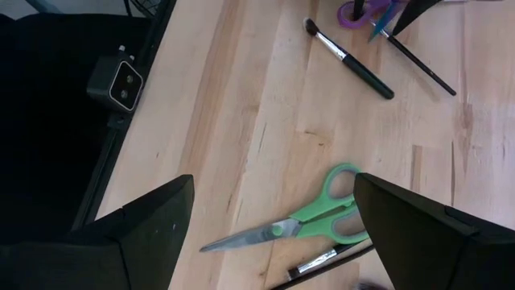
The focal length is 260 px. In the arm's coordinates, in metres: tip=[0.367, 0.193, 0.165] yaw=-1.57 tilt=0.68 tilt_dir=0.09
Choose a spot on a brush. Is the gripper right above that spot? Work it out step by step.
Brush: pixel (356, 67)
Going straight down, the gripper lands at: (278, 212)
Error right in the picture ≈ 0.094 m
Error up in the picture ≈ 0.163 m
Picture right, in the arm's axes = (cos(yaw), sin(yaw)) = (cos(-1.57), sin(-1.57)) = (0.001, -1.000)
Picture up, in the arm's axes = (-sin(yaw), cos(yaw)) = (1.000, 0.001)
Move = error right × picture right + error up × picture up = 0.094 × (0.001, -1.000) + 0.163 × (1.000, 0.001) = (0.163, -0.094) m
Goal = tip + move = (0.367, 0.193) + (0.163, -0.094) = (0.530, 0.099) m
Distance to move = √(0.163² + (-0.094)²) = 0.188 m
Lined up (within 0.02 m)? 0.188 ≥ 0.02, so no
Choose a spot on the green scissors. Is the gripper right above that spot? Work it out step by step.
Green scissors: pixel (295, 226)
Going straight down, the gripper lands at: (278, 212)
Error right in the picture ≈ 0.016 m
Error up in the picture ≈ -0.015 m
Picture right, in the arm's axes = (cos(yaw), sin(yaw)) = (cos(-1.57), sin(-1.57)) = (0.001, -1.000)
Picture up, in the arm's axes = (-sin(yaw), cos(yaw)) = (1.000, 0.001)
Move = error right × picture right + error up × picture up = 0.016 × (0.001, -1.000) + (-0.015) × (1.000, 0.001) = (-0.015, -0.016) m
Goal = tip + move = (0.367, 0.193) + (-0.015, -0.016) = (0.352, 0.177) m
Distance to move = √((-0.015)² + (-0.016)²) = 0.022 m
Lined up (within 0.02 m)? 0.022 ≥ 0.02, so no
